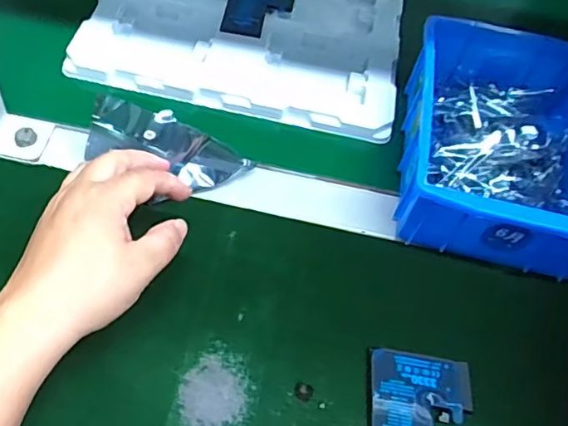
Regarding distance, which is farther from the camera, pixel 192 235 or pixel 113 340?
pixel 192 235

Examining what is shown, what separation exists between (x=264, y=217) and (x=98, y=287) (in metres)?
0.160

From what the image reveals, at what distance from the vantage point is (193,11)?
535mm

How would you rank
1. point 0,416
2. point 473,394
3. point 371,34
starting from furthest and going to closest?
1. point 371,34
2. point 473,394
3. point 0,416

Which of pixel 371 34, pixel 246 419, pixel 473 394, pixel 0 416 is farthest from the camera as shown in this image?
pixel 371 34

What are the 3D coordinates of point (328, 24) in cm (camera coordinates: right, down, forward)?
(4.0, -17.8, 55.1)

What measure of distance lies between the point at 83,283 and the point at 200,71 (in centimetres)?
26.4

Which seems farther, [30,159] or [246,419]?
[30,159]

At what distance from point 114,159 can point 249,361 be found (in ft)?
0.483

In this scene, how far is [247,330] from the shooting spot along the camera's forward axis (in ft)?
1.154

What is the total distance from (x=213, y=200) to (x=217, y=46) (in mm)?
167

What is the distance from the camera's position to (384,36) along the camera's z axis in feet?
1.793

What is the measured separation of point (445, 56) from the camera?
0.491 meters

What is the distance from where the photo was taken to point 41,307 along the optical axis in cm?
25.8

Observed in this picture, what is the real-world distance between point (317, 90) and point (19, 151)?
0.811 feet

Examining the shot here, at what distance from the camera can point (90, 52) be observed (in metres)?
0.469

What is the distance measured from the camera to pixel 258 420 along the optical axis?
320mm

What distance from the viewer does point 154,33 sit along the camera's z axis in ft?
1.681

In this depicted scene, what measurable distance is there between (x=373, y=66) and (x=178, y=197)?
256mm

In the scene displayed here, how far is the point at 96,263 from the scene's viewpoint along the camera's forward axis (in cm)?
27.3

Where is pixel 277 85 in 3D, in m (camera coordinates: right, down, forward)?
(-0.007, -0.107, 0.480)

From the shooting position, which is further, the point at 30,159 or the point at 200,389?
the point at 30,159

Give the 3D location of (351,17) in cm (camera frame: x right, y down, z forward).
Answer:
(6.3, -19.0, 56.8)
